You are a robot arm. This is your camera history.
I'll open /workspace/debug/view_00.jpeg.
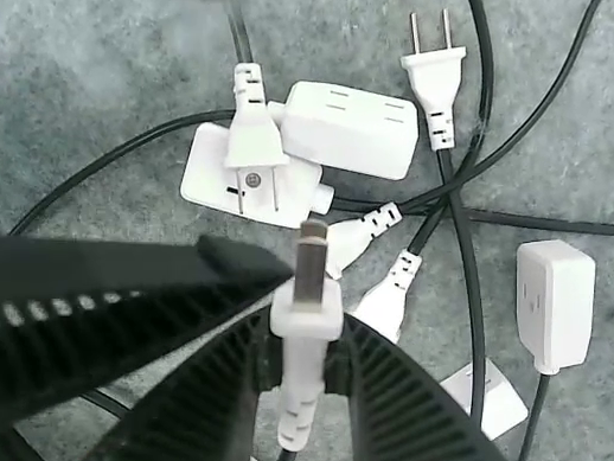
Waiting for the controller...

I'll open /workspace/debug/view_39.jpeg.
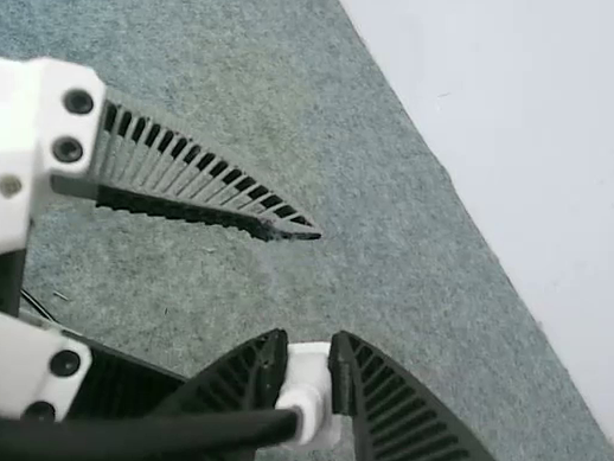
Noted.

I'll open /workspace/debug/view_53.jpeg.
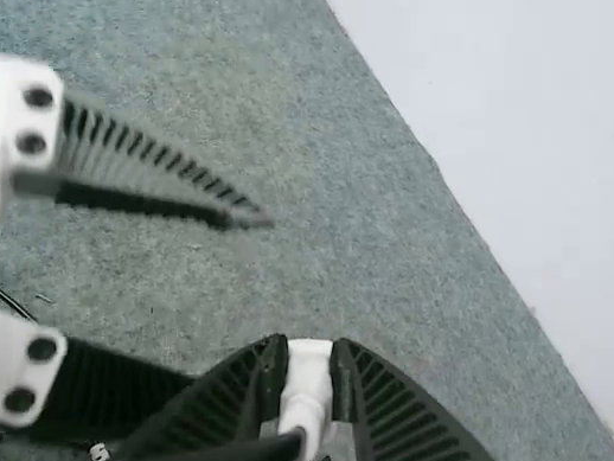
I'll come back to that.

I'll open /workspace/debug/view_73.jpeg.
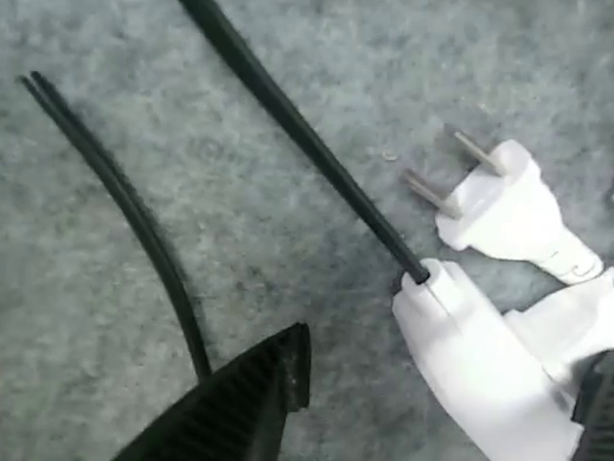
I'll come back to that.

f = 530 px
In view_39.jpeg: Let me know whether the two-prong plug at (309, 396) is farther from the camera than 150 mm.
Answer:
nope
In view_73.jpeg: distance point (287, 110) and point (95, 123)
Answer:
36 mm
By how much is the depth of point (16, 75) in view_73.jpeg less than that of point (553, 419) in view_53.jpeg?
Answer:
316 mm
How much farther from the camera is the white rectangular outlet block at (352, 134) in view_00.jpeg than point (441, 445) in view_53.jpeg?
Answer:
107 mm
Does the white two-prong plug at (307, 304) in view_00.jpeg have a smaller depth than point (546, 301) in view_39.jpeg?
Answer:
yep
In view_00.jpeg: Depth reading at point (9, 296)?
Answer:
76 mm
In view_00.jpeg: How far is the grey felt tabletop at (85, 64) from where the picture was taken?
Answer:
215 mm
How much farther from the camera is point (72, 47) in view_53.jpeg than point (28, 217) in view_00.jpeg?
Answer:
185 mm
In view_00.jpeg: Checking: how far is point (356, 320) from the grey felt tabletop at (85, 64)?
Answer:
153 mm
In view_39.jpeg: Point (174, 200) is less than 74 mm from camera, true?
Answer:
nope
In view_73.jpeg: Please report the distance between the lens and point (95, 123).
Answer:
106 mm
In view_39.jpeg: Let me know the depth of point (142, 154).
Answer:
131 mm
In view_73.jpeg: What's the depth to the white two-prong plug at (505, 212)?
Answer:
110 mm
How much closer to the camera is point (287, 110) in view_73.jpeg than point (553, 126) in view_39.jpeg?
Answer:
380 mm
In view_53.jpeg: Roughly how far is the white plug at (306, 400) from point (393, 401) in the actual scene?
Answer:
20 mm
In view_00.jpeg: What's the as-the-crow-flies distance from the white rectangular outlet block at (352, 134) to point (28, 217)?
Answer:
136 mm
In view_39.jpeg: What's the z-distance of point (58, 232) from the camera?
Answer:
341 mm
